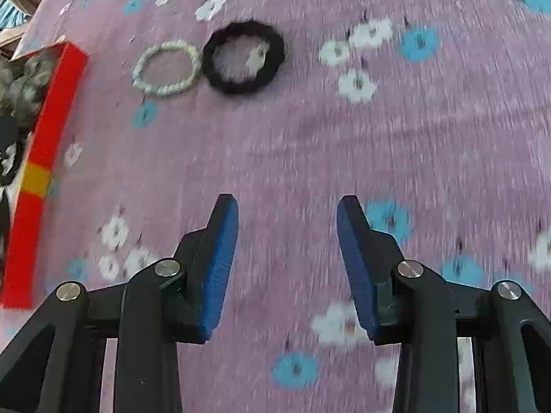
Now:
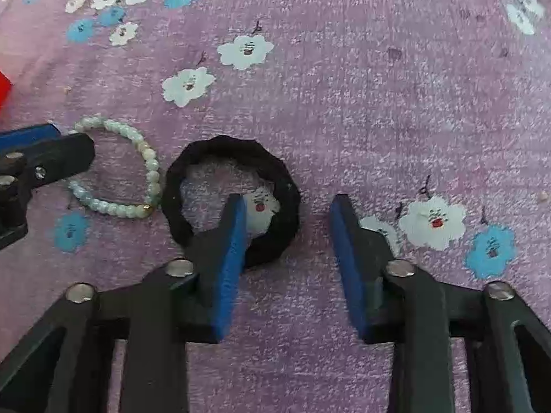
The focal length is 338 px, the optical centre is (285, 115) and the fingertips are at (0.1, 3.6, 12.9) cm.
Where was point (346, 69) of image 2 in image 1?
out of view
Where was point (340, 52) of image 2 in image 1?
out of view
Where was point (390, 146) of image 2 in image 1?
out of view
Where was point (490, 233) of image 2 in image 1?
[415, 32]
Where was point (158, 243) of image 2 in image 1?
[202, 97]
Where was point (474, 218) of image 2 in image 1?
[399, 24]
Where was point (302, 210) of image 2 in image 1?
[285, 49]
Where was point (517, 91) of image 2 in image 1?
out of view
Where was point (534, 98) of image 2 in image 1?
out of view
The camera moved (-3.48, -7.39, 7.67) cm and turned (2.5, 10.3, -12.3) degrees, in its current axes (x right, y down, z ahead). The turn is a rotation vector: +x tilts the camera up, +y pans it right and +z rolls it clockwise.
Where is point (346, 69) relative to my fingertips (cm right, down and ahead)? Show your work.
Match in image 1: out of view, so can't triangulate
Depth by eye ≈ 15.9 cm
Right of the camera = (x - centre x) · depth / focal length = (346 - 285) · 15.9 / 338 = 2.9 cm
Down from the camera = (y - centre y) · depth / focal length = (69 - 115) · 15.9 / 338 = -2.2 cm
Offset = (right, down, depth) - fingertips = (2.9, -2.2, 15.9) - (0.1, 3.6, 12.9) = (2.8, -5.8, 3.0) cm
Between the fingers? no
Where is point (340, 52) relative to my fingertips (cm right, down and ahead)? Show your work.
Match in image 1: out of view, so can't triangulate
Depth by eye ≈ 16.4 cm
Right of the camera = (x - centre x) · depth / focal length = (340 - 285) · 16.4 / 338 = 2.7 cm
Down from the camera = (y - centre y) · depth / focal length = (52 - 115) · 16.4 / 338 = -3.1 cm
Offset = (right, down, depth) - fingertips = (2.7, -3.1, 16.4) - (0.1, 3.6, 12.9) = (2.6, -6.7, 3.5) cm
Between the fingers? no
